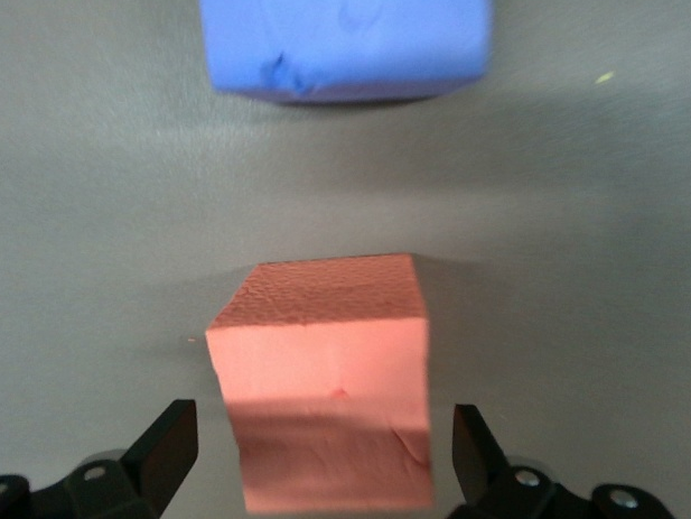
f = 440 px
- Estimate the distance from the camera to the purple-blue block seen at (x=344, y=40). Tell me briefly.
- 3.7 inches, roughly.
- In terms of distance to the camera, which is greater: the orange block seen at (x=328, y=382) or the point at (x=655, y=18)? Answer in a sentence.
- The point at (x=655, y=18) lies farther out.
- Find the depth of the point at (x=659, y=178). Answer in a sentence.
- That's 6.1 inches.
